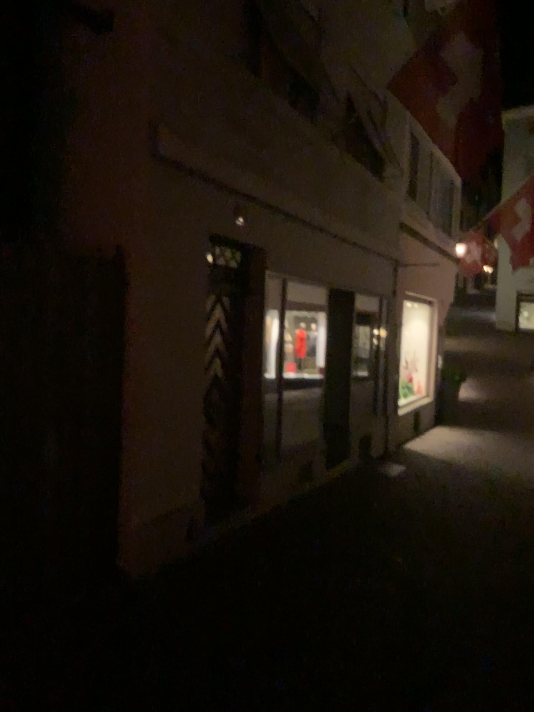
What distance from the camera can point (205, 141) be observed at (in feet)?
14.6

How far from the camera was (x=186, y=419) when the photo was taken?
452cm

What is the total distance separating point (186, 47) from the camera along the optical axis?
168 inches

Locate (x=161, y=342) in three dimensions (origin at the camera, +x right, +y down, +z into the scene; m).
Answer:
(-0.72, -0.04, 4.13)

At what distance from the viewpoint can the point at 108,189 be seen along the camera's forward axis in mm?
4000

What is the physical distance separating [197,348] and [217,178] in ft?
4.28

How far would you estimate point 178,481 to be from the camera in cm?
445

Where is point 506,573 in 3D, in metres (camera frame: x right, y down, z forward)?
(1.83, 1.71, 4.55)

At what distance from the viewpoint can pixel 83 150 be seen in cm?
407

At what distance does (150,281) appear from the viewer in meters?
3.97

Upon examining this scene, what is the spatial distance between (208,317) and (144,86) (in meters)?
1.72

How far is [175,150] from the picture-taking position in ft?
13.5

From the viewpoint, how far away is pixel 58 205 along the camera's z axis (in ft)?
13.6

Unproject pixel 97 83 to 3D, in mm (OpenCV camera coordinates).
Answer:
(-1132, -1778, 4020)
